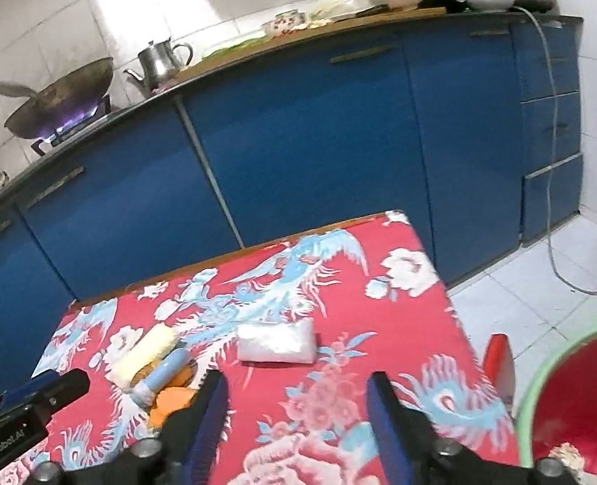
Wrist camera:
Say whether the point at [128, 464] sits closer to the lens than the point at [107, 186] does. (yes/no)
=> Yes
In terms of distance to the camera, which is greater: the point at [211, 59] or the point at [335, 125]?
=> The point at [335, 125]
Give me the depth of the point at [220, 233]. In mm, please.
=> Approximately 721 millimeters
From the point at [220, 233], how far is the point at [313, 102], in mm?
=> Approximately 324 millimeters
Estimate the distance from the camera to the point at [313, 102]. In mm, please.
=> Approximately 665 millimeters
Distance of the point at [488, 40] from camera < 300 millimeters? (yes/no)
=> No
